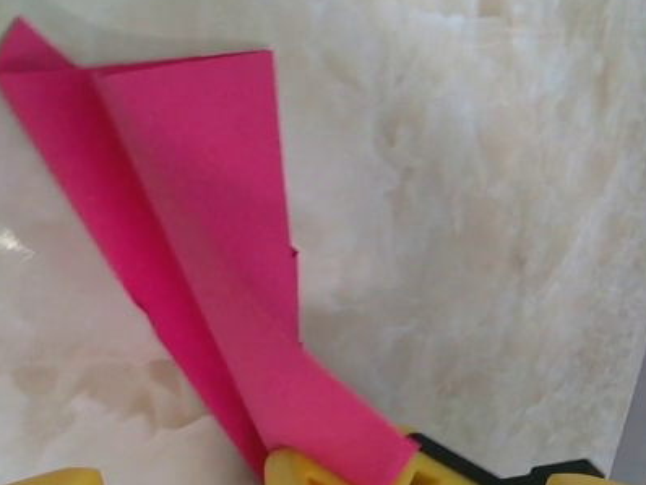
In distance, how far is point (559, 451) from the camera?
0.478 metres

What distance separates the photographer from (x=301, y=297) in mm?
211

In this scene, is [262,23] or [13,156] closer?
[13,156]

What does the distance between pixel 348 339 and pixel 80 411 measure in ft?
0.352

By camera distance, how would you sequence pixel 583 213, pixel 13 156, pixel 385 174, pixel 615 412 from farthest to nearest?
pixel 615 412 → pixel 583 213 → pixel 385 174 → pixel 13 156

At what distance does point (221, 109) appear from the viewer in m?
0.168

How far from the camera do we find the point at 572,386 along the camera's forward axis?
0.467 m

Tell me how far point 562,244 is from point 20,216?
331 millimetres

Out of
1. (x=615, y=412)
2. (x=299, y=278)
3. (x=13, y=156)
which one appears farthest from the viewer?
(x=615, y=412)

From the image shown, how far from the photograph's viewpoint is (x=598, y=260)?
17.85 inches

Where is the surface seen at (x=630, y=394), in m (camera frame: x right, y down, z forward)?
(0.303, 0.150, 0.620)

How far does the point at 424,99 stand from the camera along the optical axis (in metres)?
0.245

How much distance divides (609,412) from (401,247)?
422 millimetres

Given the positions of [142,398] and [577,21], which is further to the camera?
[577,21]

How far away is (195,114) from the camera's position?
161 millimetres

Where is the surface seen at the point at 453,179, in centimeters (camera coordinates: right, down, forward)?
(5.5, -2.7, 27.3)

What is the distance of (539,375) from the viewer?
1.336ft

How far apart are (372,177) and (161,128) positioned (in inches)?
3.70

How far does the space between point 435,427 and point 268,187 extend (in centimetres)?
17.6

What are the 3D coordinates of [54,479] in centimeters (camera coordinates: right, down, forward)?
(-3.6, 3.2, 8.4)

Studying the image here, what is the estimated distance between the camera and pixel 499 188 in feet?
1.013

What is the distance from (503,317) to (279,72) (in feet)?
0.697

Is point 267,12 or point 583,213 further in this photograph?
point 583,213
